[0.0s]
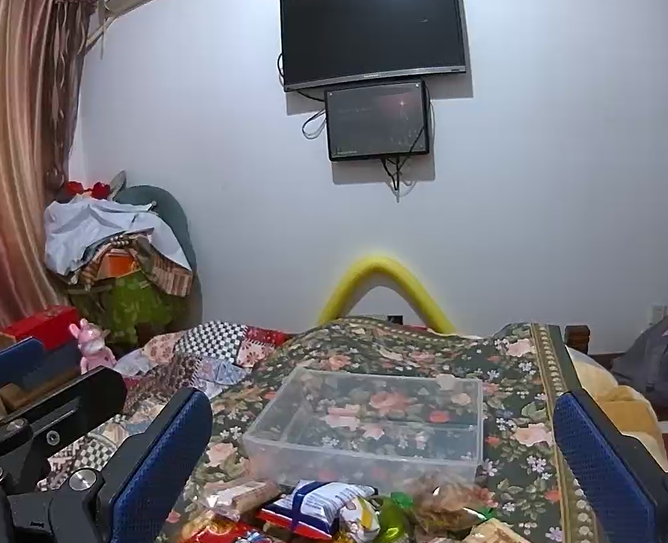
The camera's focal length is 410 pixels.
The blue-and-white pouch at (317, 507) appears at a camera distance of 32 centimeters.
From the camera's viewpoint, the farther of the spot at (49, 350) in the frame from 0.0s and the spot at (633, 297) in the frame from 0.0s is the spot at (633, 297) in the frame from 0.0s.
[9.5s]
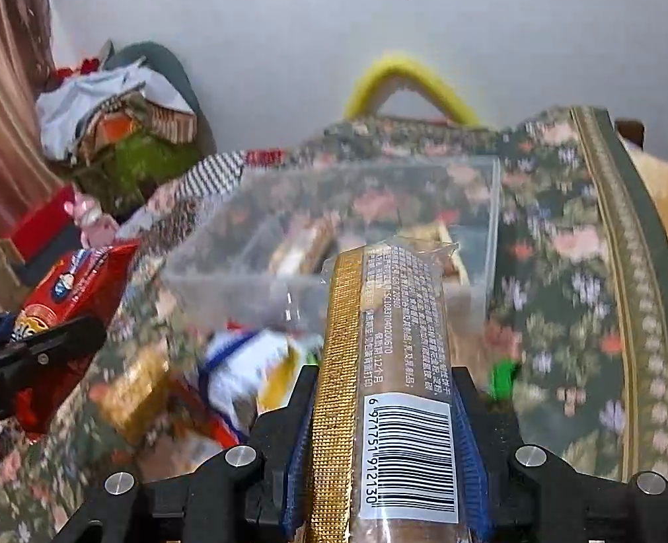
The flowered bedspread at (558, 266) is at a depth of 30 centimeters.
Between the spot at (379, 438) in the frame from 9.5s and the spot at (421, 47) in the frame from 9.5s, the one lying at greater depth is the spot at (421, 47) in the frame from 9.5s.
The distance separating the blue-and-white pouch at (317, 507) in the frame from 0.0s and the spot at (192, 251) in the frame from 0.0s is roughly 168 centimeters.
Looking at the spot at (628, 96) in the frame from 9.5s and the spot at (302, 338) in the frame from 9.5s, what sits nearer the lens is the spot at (302, 338) in the frame from 9.5s.
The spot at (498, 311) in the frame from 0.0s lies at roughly 159 centimeters from the camera.
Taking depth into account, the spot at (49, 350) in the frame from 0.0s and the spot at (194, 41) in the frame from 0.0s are 148 centimeters apart.
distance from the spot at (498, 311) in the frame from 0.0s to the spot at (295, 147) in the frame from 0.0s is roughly 108 centimeters
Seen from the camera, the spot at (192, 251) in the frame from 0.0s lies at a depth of 184 centimeters.
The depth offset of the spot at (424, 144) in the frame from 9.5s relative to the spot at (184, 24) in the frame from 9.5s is -77 centimeters.
